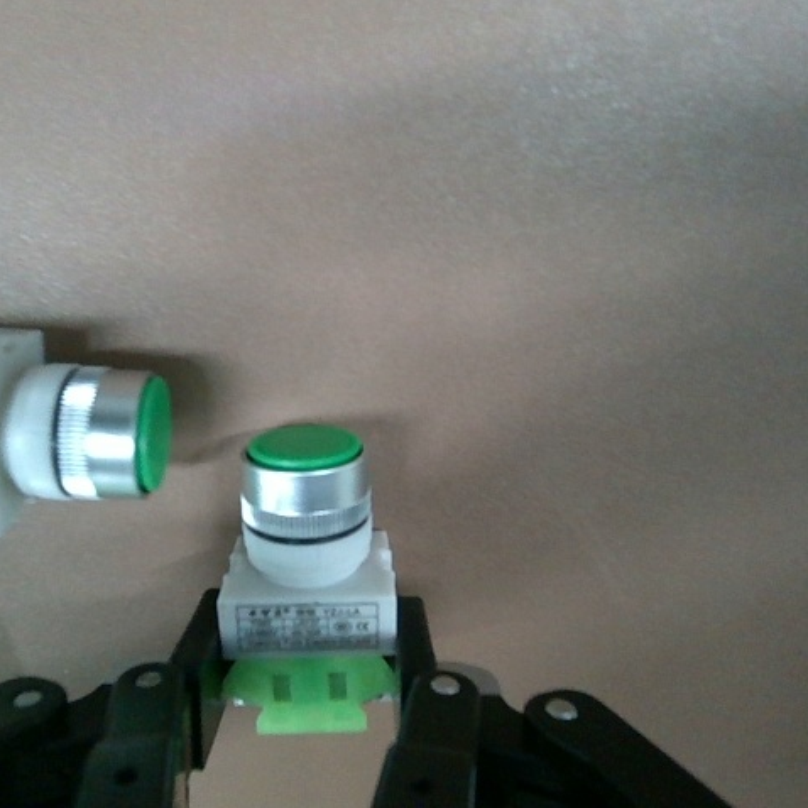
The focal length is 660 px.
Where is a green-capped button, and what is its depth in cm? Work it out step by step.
Pixel: (298, 448)
Edge pixels: (249, 447), (362, 447)
Size in pixels = 362 - 249 = 113 px
True size ≈ 2.4 cm
Distance from the camera = focal length * true size / size in pixels = 660 * 2.4 / 113 = 14.0 cm
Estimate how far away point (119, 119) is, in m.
0.129
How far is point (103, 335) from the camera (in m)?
0.142
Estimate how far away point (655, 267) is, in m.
0.143
